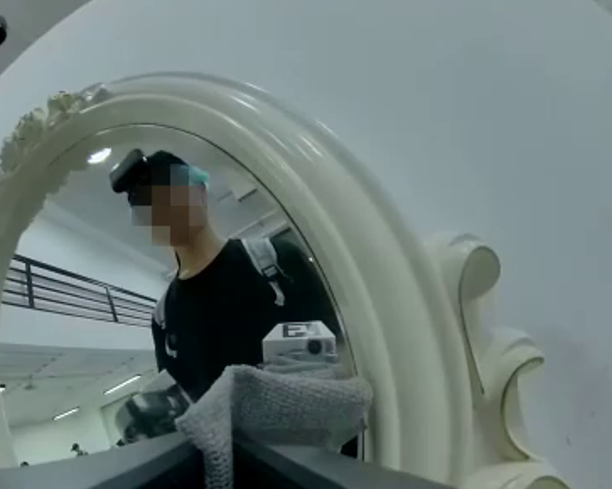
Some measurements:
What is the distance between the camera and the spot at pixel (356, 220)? 14.0 centimetres
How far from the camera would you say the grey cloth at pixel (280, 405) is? 8.6 centimetres
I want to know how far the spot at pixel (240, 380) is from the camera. 8.5 centimetres
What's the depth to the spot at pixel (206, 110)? 18.7 centimetres
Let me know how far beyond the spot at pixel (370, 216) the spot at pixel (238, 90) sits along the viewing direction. 4.8 centimetres
